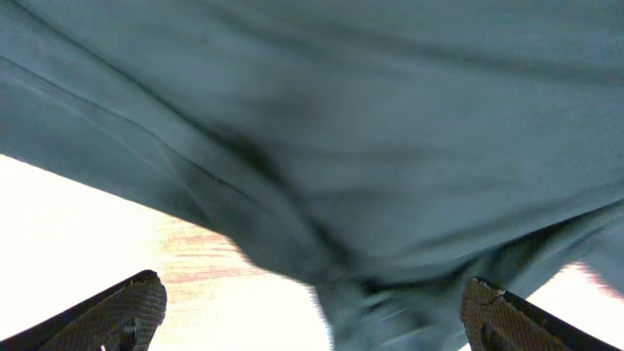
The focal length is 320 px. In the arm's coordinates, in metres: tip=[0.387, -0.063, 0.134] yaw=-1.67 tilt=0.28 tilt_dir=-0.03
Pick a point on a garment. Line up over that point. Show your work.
Garment: pixel (382, 136)
Spot straight below the gripper: (315, 187)
Error right in the picture ~ 0.048 m
Error up in the picture ~ 0.039 m
Picture right, in the arm's axes = (cos(yaw), sin(yaw)) = (cos(-1.67), sin(-1.67)) = (-0.099, -0.995)
Picture up, in the arm's axes = (-sin(yaw), cos(yaw)) = (0.995, -0.099)
Move = error right * picture right + error up * picture up = 0.048 * (-0.099, -0.995) + 0.039 * (0.995, -0.099) = (0.034, -0.052) m
New position = tip + move = (0.387, -0.063) + (0.034, -0.052) = (0.421, -0.115) m
Distance to move = sqrt(0.034**2 + (-0.052)**2) = 0.062 m
Lined up before moving (within 0.02 m)? 0.062 >= 0.02, so no
